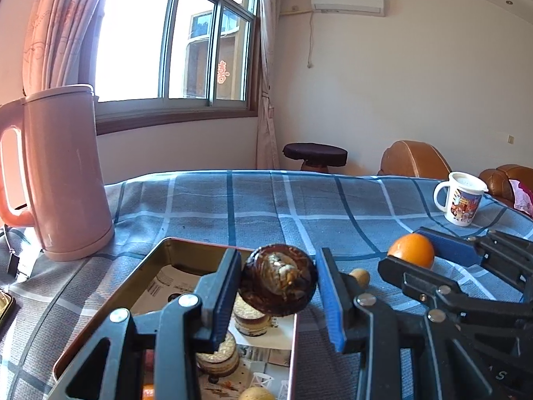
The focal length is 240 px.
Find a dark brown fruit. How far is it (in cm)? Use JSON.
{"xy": [279, 275], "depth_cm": 10.7}
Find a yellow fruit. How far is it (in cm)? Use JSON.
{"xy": [414, 248], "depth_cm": 13.8}
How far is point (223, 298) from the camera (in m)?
0.082
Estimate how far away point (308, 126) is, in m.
2.541
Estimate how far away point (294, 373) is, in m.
0.113
